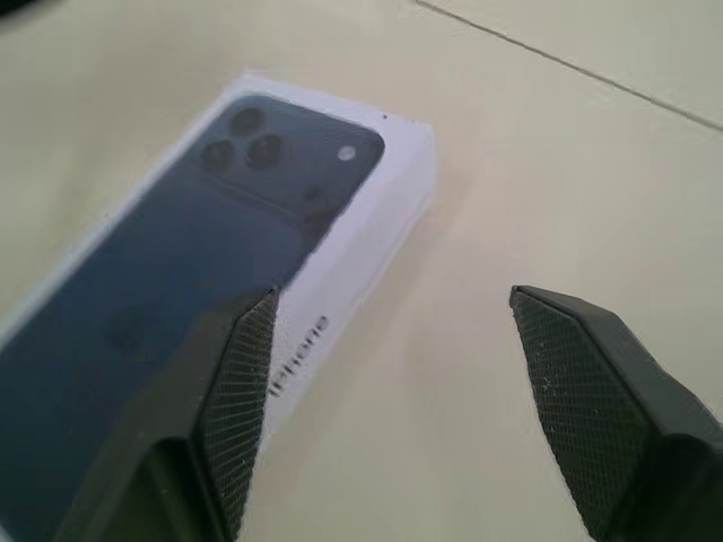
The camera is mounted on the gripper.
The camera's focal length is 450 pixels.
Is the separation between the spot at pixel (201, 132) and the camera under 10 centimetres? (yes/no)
no

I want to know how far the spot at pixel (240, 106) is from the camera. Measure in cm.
Depth: 18.6 centimetres.

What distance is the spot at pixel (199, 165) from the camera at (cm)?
Its depth is about 17.5 centimetres.

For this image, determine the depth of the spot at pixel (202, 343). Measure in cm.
7.2 centimetres or so.

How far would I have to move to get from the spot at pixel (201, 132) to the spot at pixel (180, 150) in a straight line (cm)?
Just about 1.2 centimetres.

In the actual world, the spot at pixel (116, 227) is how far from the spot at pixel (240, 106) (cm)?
Straight line: 7.0 centimetres.

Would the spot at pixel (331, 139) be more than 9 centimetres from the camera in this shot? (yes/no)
yes

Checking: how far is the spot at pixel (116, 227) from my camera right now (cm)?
About 16.7 centimetres.

